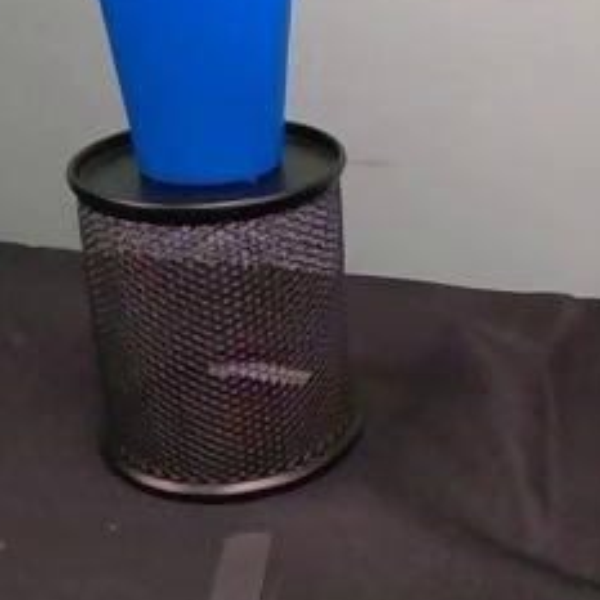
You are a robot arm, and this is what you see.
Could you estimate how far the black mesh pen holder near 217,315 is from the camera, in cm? 28.7cm
